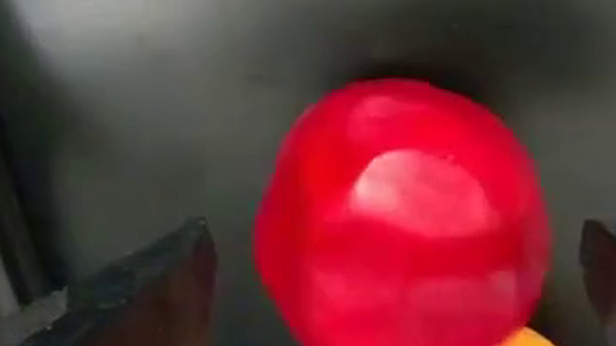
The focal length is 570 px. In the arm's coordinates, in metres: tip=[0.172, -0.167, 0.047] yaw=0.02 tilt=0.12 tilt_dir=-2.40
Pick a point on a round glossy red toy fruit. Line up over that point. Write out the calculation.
Round glossy red toy fruit: pixel (405, 240)
Going straight down, the gripper lands at: (402, 242)
Offset right in the picture ~ 0.001 m
Offset up in the picture ~ 0.000 m
Picture right, in the arm's axes = (cos(yaw), sin(yaw)) = (cos(0.02), sin(0.02)) = (1.000, 0.020)
Picture up, in the arm's axes = (-sin(yaw), cos(yaw)) = (-0.020, 1.000)
Move = offset right * picture right + offset up * picture up = 0.001 * (1.000, 0.020) + 0.000 * (-0.020, 1.000) = (0.001, 0.000) m
Target = tip + move = (0.172, -0.167) + (0.001, 0.000) = (0.173, -0.167) m
Distance to move = sqrt(0.001**2 + 0.000**2) = 0.001 m
Lined up before moving (within 0.02 m)? 0.001 < 0.02, so yes
